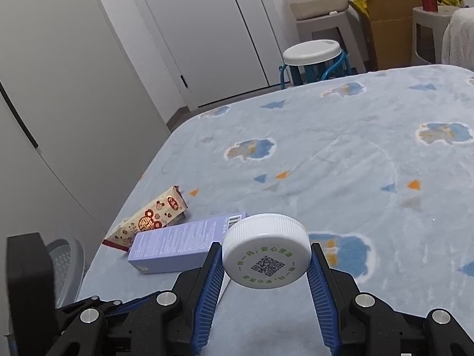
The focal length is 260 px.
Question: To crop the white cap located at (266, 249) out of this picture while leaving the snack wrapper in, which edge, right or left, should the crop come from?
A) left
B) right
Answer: B

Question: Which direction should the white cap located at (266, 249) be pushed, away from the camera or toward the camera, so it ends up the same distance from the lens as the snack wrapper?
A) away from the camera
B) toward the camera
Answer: A

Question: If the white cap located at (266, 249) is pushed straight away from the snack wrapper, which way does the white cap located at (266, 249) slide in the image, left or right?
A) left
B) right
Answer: B

